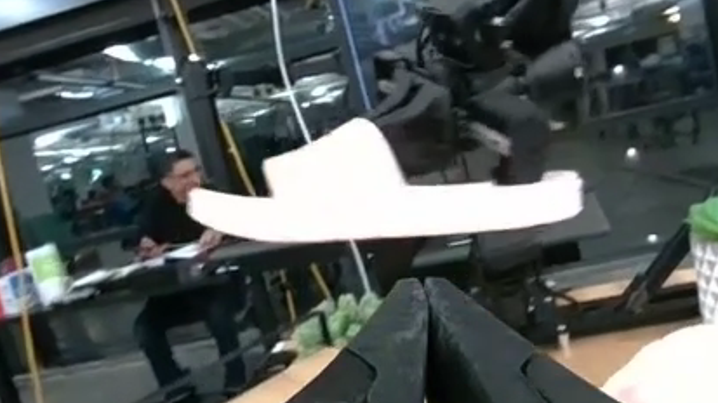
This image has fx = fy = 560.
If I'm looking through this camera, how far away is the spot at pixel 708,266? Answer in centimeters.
58.6 cm
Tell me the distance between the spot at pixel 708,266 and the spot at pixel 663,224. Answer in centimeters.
337.7 cm
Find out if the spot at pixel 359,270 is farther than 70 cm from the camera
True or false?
True
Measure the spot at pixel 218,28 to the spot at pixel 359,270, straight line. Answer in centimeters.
301.1 cm
